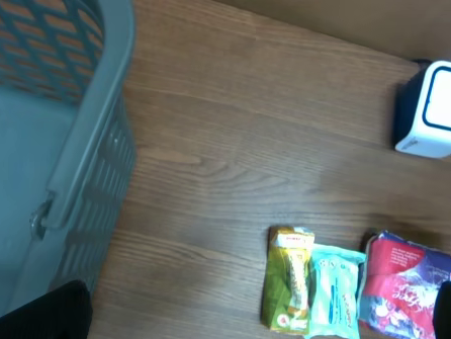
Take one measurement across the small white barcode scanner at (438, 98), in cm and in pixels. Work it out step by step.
True size ~ 13.8 cm
Edge pixels: (424, 156), (447, 62)
Apparent size = sqrt((447 - 424)**2 + (156 - 62)**2) = 97 px
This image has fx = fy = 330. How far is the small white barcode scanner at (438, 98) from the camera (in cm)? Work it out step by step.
Distance from the camera = focal length * true size / apparent size = 330 * 13.8 / 97 = 46.9 cm
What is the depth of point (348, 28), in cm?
51.4
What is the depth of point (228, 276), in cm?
45.1
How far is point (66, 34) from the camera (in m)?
0.260
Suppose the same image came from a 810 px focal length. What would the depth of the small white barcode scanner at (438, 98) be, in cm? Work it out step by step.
Distance from the camera = focal length * true size / apparent size = 810 * 13.8 / 97 = 115.2 cm
